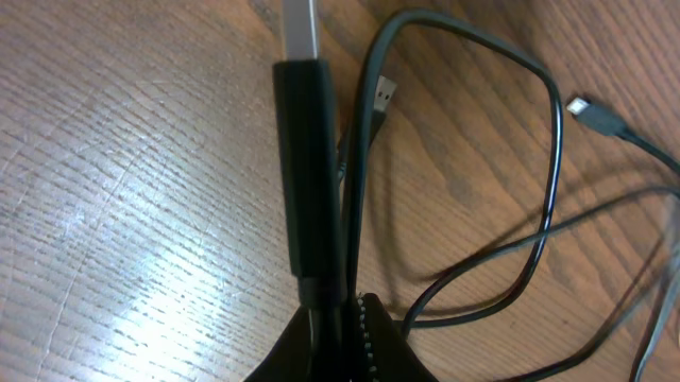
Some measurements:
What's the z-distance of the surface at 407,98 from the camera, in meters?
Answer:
0.149
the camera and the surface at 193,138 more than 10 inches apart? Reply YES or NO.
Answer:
NO.
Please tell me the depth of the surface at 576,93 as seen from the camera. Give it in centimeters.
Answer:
16.6
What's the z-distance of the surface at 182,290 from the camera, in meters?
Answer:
0.152
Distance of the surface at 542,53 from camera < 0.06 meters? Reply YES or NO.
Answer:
NO.
